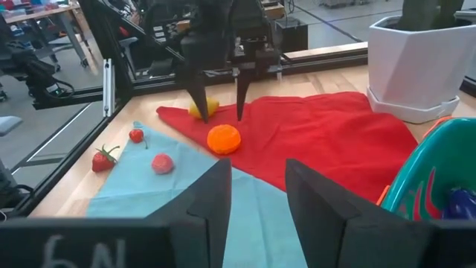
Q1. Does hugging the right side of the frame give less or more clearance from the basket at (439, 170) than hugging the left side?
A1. less

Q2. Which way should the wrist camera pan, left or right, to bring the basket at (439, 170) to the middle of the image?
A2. right

